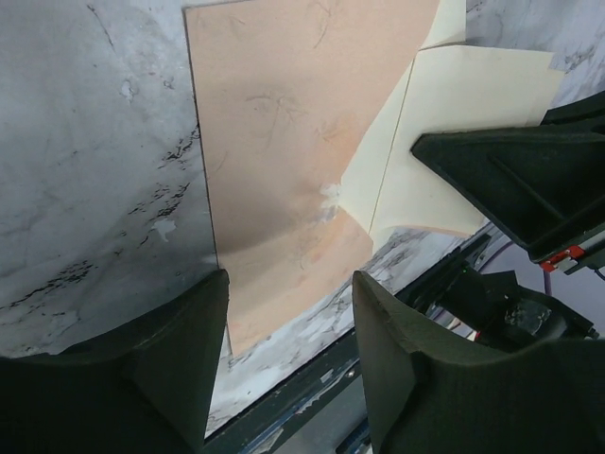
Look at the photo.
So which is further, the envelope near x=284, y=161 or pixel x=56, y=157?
I think the envelope near x=284, y=161.

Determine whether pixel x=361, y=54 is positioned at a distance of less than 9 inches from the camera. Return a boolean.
true

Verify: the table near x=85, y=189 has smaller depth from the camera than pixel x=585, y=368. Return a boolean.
false

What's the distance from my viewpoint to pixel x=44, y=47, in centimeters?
It's 7.2 centimeters away.

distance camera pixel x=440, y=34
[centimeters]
It's roughly 16.1 centimeters from the lens.

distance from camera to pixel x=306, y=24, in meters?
It's roughly 0.111 meters from the lens.

